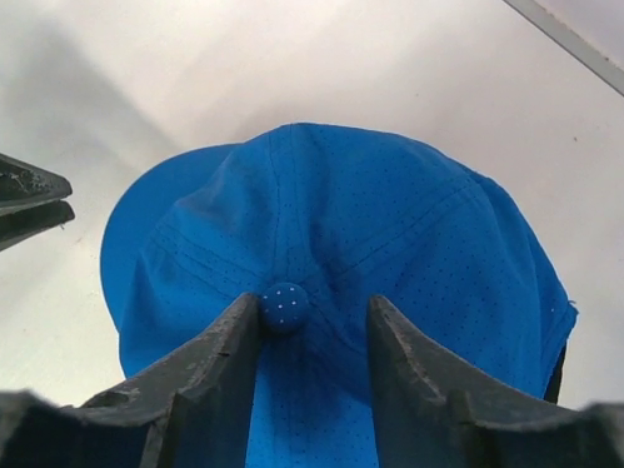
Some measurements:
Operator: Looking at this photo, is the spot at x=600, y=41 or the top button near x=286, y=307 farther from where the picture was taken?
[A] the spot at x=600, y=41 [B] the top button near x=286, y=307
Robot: A
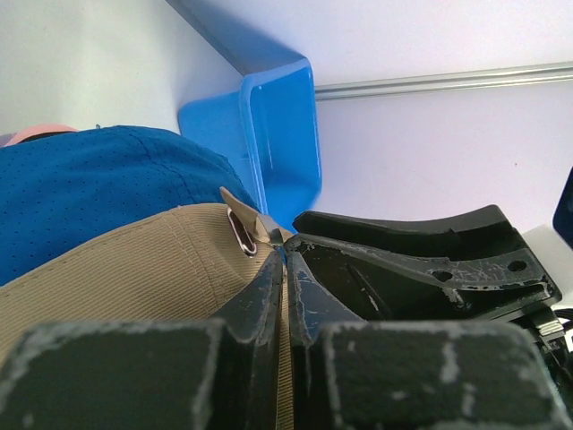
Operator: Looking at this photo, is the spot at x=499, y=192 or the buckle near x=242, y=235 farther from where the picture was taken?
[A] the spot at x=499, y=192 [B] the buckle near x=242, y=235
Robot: A
